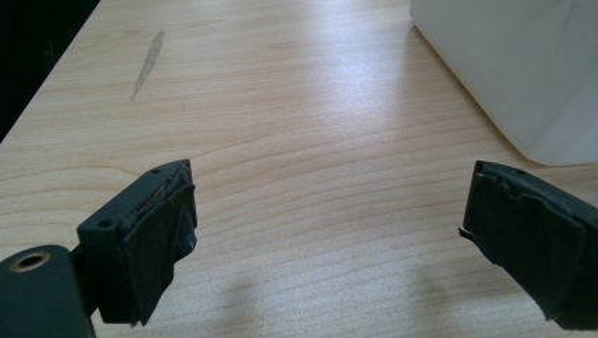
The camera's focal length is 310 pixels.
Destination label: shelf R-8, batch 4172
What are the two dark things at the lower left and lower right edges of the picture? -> The gripper's fingers
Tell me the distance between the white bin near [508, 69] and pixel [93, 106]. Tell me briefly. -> 23.2 cm
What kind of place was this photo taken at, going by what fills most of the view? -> A light-coloured tabletop
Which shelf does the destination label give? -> The label gives shelf R-8.
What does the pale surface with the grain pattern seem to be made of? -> It seems to be made of wood or a wood-look laminate.
